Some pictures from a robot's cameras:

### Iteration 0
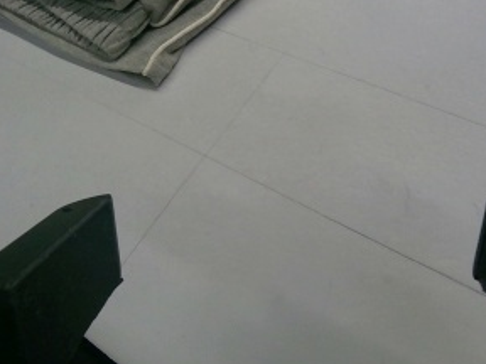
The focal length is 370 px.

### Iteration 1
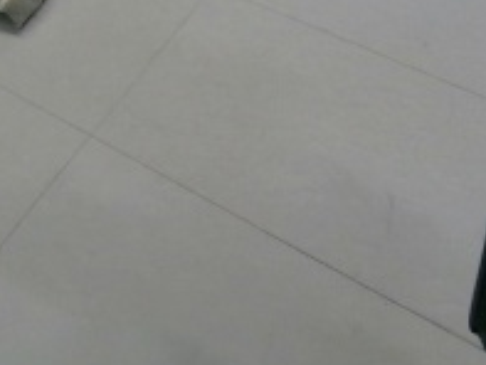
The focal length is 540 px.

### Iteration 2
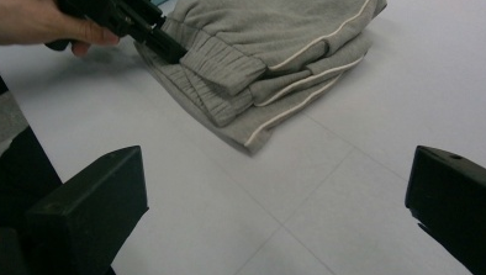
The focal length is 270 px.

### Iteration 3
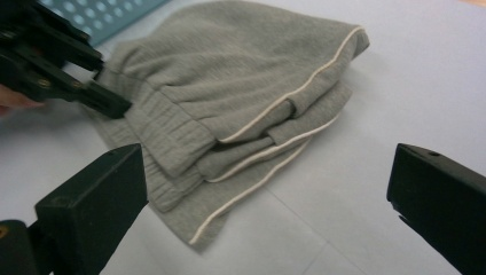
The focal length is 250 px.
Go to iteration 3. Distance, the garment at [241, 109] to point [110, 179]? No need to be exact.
131 mm.
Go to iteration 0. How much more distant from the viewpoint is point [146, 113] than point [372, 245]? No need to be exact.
57 mm.
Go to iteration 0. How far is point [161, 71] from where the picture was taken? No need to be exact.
240 mm.
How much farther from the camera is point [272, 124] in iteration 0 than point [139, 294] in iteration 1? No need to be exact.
43 mm.
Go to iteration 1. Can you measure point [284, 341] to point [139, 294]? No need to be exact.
50 mm.
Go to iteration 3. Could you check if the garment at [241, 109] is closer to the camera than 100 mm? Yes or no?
No.
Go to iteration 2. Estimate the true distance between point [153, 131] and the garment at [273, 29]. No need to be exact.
164 mm.
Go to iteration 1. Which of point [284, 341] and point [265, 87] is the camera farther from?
Point [265, 87].
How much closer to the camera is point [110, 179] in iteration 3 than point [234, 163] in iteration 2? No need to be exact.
162 mm.
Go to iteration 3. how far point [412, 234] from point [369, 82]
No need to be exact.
133 mm.
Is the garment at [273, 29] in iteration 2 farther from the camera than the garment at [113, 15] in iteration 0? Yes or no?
Yes.
